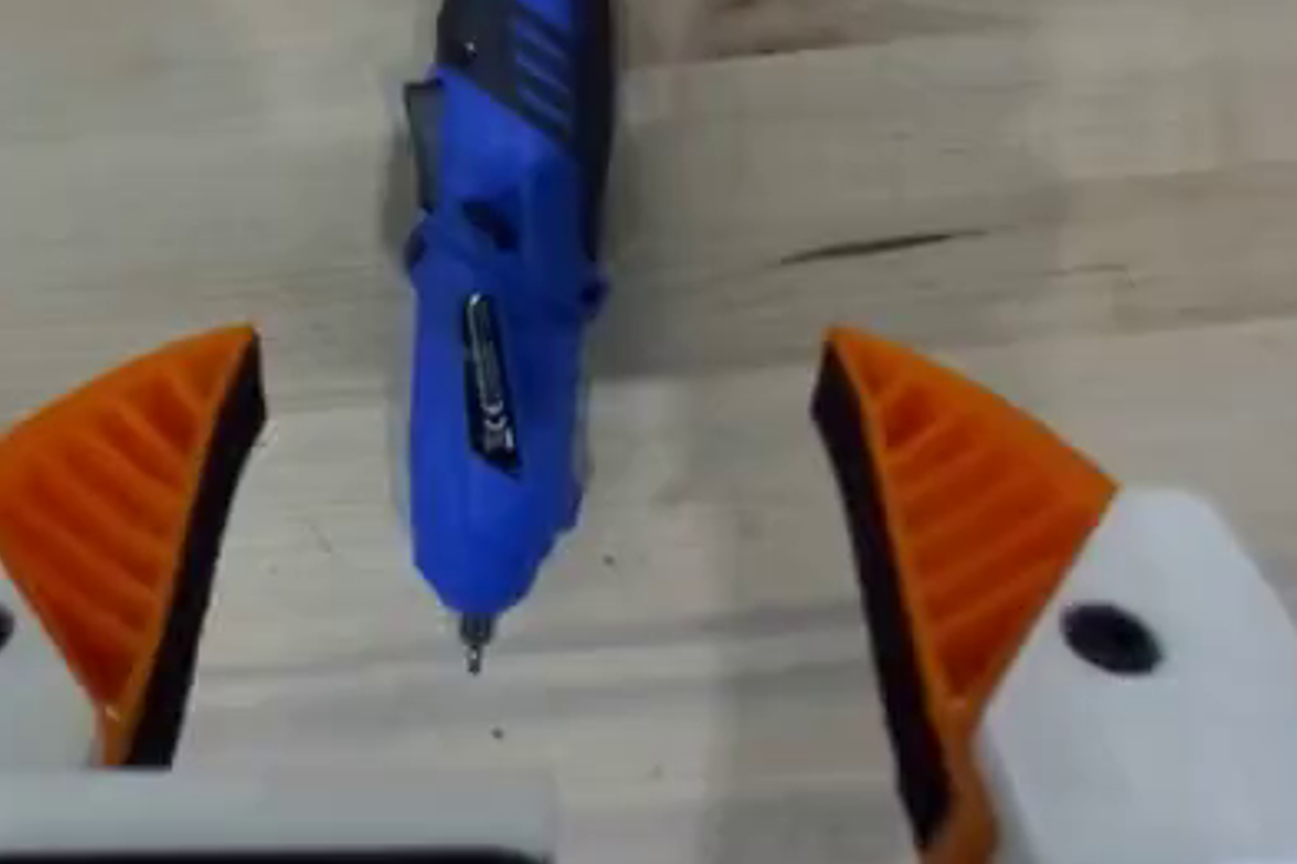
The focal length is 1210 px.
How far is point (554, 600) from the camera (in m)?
0.381
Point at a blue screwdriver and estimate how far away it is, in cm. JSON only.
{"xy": [507, 107], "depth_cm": 31.4}
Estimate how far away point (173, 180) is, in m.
0.359
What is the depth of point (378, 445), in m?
0.373
